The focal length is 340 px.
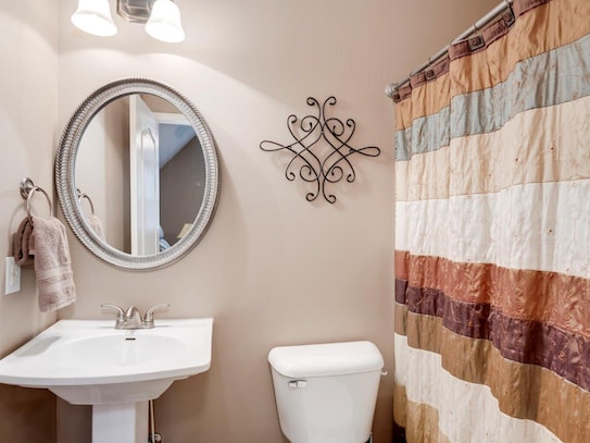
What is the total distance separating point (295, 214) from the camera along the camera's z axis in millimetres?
1576

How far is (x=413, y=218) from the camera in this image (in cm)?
145

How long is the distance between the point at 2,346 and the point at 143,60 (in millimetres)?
1235

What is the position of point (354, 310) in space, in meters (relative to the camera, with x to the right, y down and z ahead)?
(0.28, 0.43, 1.63)

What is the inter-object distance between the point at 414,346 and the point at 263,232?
2.64ft

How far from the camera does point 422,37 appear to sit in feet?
5.56

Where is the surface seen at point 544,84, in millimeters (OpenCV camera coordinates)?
(630, -346, 894)

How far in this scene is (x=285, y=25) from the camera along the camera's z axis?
1.57 metres

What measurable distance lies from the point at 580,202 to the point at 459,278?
0.43m

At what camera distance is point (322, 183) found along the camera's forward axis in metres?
1.60

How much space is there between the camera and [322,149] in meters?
1.60

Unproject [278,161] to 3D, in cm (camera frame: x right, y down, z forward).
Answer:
(-8, -27, 156)

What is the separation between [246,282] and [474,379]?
0.93m

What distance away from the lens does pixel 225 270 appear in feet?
4.97

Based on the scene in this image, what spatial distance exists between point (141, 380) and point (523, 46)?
144 centimetres

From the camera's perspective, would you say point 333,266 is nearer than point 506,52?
No

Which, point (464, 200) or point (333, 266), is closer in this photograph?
point (464, 200)

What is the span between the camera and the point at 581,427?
797 millimetres

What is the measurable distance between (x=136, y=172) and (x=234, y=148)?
444 millimetres

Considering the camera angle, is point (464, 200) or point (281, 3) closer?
point (464, 200)

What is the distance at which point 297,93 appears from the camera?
5.18 ft
